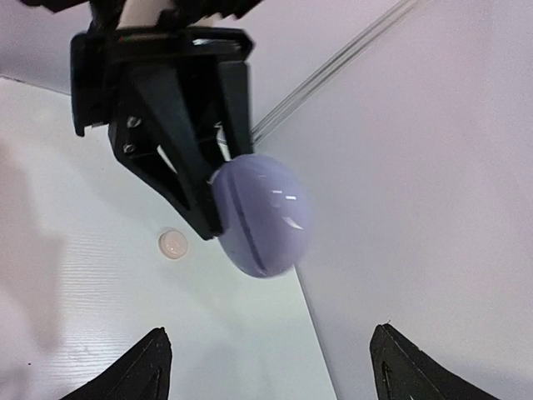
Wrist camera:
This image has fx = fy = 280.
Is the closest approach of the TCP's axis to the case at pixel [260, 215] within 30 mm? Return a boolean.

False

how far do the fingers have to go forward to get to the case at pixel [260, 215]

0.024 m

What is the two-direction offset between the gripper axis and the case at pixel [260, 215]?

Left: 0.004 m, up: 0.041 m

